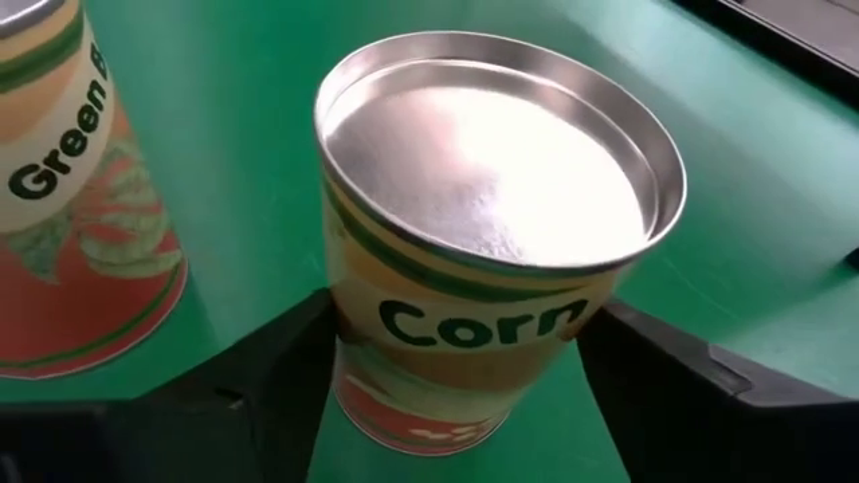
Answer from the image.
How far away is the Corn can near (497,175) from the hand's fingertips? It measures 4.1 cm.
